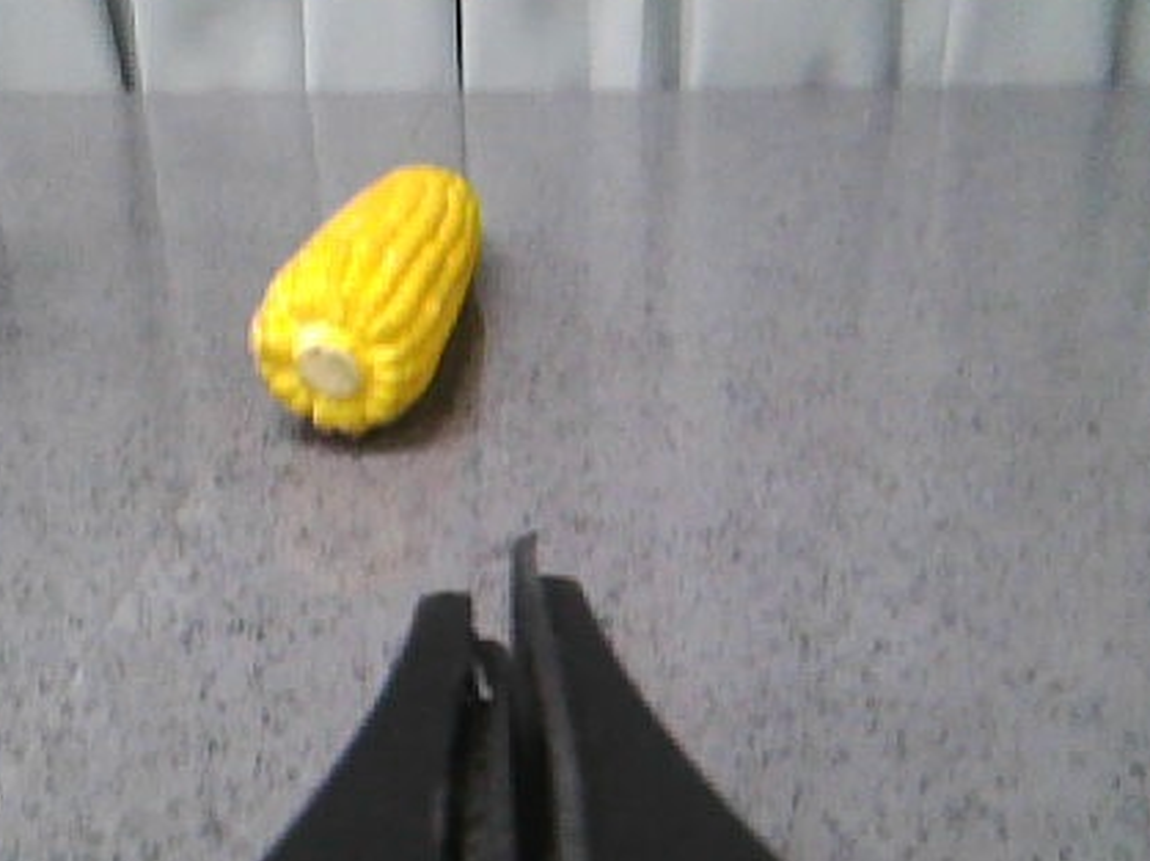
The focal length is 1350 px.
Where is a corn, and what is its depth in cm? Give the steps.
Position in the image: (356, 320)
Edge pixels: (296, 254), (449, 331)
Size in the image = √((449 - 296)² + (331 - 254)²) = 171 px
Real size ≈ 4.9 cm
Distance from the camera = focal length × real size / size in the image = 1350 × 4.9 / 171 = 38.7 cm
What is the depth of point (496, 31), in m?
0.772
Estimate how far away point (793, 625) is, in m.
0.290
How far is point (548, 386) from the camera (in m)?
0.407
